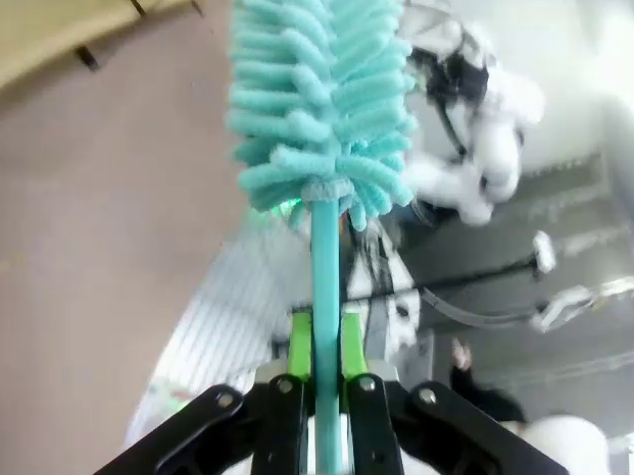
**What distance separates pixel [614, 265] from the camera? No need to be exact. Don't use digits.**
eight feet

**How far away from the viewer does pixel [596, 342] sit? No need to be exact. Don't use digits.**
seven feet

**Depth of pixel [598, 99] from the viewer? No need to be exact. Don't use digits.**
nine feet

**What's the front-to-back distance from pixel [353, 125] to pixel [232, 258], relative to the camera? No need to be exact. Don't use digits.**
three feet

